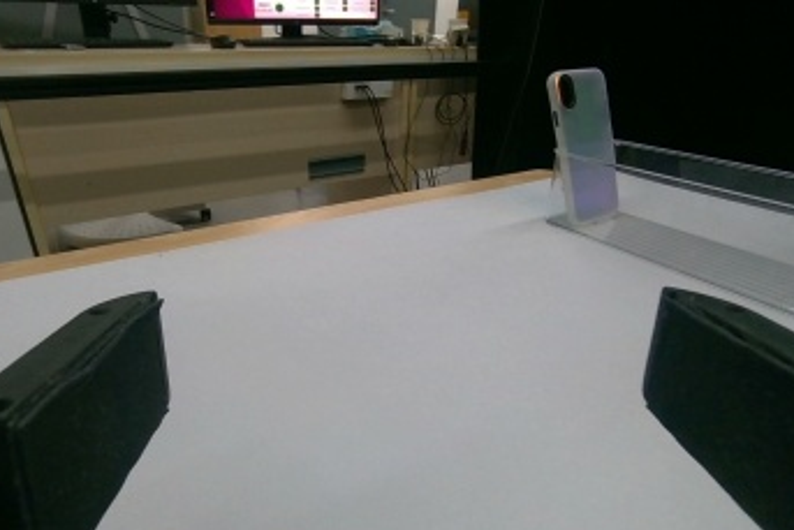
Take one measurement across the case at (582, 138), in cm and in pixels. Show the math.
Physical span ≈ 14.4 cm
Opposite edges: (576, 71), (590, 221)
Span in pixels = sqrt((590 - 576)^2 + (221 - 71)^2) = 151 px
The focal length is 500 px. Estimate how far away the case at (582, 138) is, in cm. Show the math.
Depth = focal length * physical span / span in pixels = 500 * 14.4 / 151 = 47.7 cm
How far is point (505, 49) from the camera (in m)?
1.446
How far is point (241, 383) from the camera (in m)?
0.276
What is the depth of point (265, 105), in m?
1.466
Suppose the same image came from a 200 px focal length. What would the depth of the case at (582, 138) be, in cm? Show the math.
Depth = focal length * physical span / span in pixels = 200 * 14.4 / 151 = 19.1 cm
